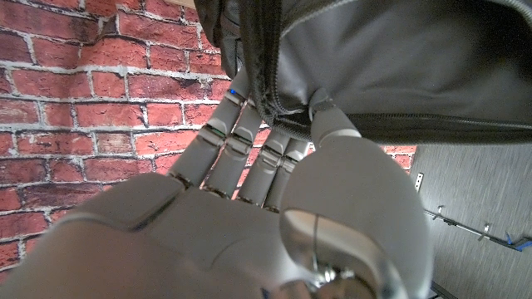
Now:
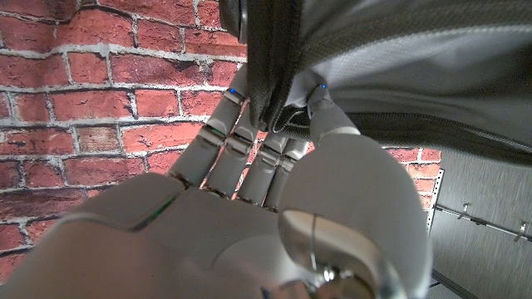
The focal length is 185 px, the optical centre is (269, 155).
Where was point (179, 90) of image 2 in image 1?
[183, 103]
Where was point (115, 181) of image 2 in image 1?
[127, 178]
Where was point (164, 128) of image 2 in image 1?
[169, 135]
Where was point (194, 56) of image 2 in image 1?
[197, 75]
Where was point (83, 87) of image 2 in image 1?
[103, 100]
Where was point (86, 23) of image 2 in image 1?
[109, 49]
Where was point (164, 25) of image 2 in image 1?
[172, 49]
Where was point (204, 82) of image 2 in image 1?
[205, 97]
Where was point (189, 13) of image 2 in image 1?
[193, 38]
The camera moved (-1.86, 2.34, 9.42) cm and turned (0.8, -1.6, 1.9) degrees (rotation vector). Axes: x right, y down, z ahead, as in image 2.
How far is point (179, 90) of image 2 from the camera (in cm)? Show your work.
Match in image 1: (183, 103)
Lens distortion: small
With the camera's turn undone = (183, 103) rotated by (-0.8, 1.6, -1.9) degrees = (188, 109)
Parallax in y = 109 - 90 = 19 px
Pixels from centre = 109 - 155 = -46 px
Depth = (focal length · move down - pixels from centre · move ahead) / parallax = (185 · 2.34 - (-46) · 9.42) / 19 = (432.9 - (-433.32)) / 19 = 866.22 / 19 = 45.6 cm
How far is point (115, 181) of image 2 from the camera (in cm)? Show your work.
Match in image 1: (127, 178)
Lens distortion: small
With the camera's turn undone = (127, 178) rotated by (-0.8, 1.6, -1.9) degrees = (136, 185)
Parallax in x = 136 - 115 = 21 px
Pixels from centre = 136 - 269 = -133 px
Depth = (focal length · move right - pixels from centre · move ahead) / parallax = (185 · (-1.86) - (-133) · 9.42) / 21 = (-344.1 - (-1252.86)) / 21 = 908.76 / 21 = 43.3 cm
